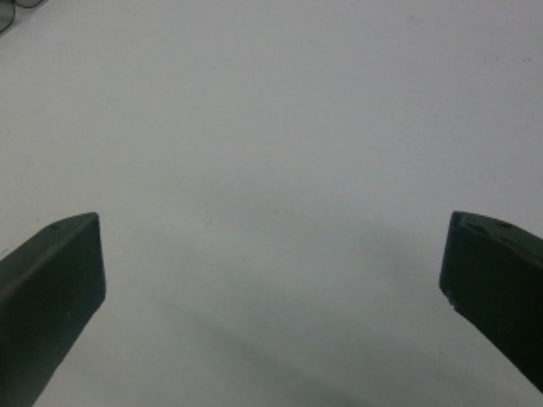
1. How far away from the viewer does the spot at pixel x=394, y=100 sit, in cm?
The spot at pixel x=394, y=100 sits about 18.1 cm away.
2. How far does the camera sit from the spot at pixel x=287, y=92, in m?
It's about 0.189 m away.
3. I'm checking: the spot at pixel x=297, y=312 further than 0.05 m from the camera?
yep
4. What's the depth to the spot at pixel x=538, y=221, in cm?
About 14.3 cm.
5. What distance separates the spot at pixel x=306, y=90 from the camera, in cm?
About 18.9 cm.
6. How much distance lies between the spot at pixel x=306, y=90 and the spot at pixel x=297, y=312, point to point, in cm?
They're about 11.3 cm apart.
